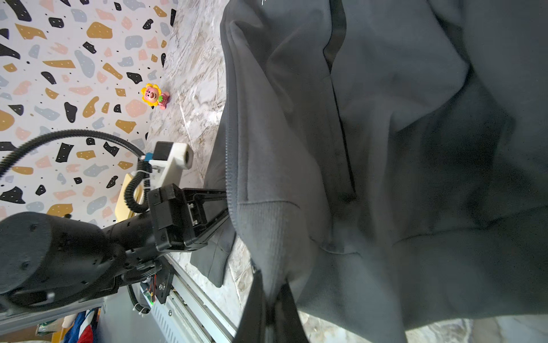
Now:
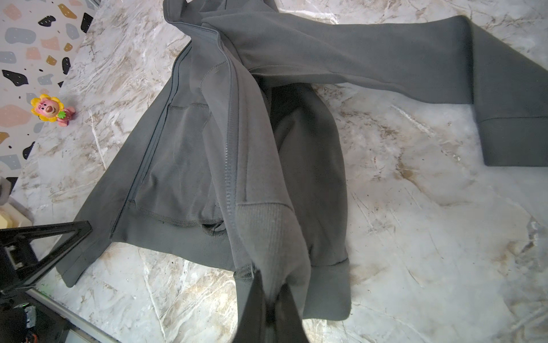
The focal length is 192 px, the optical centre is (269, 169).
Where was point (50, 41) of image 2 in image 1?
[151, 41]
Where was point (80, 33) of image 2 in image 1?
[170, 28]
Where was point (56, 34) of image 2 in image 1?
[155, 34]
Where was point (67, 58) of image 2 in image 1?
[164, 54]
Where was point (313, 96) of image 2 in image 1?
out of view
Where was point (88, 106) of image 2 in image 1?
[176, 88]
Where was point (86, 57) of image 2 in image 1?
[174, 46]
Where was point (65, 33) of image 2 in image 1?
[160, 31]
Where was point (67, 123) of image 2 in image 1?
[165, 106]
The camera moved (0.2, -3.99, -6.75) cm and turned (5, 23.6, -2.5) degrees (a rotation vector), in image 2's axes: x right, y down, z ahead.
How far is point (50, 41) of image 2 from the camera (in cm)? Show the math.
Same point in image 1: (151, 41)
Lens distortion: small, but non-square pixels can throw off triangulation
Estimated depth ≈ 54.2 cm
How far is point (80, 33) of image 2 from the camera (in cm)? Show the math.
Same point in image 1: (170, 28)
Lens distortion: small, but non-square pixels can throw off triangulation
Estimated depth ≈ 59.8 cm
